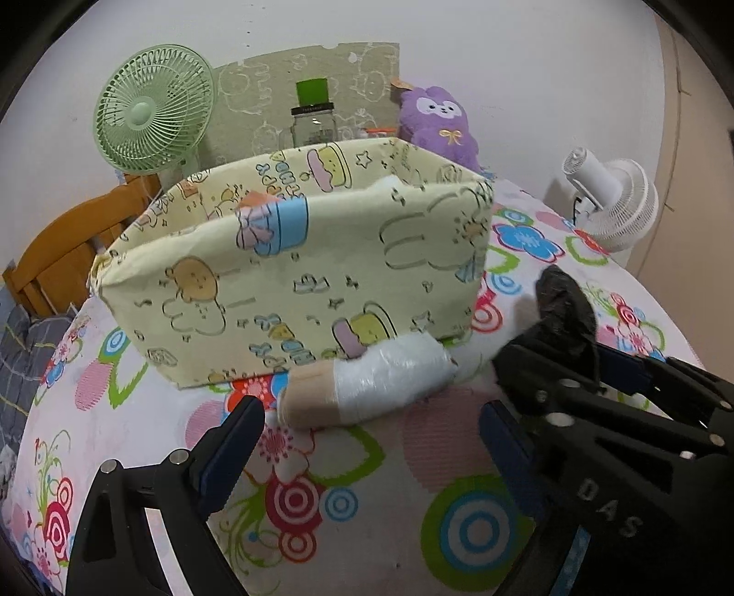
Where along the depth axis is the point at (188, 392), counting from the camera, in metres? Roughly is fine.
0.15 metres.
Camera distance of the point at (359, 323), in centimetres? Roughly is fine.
14 centimetres.
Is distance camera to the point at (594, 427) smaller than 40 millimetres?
Nope.
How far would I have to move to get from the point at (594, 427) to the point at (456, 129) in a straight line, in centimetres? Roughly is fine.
53 centimetres.
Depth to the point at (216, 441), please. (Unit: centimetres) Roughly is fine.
8 centimetres.
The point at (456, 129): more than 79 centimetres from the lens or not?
Nope.
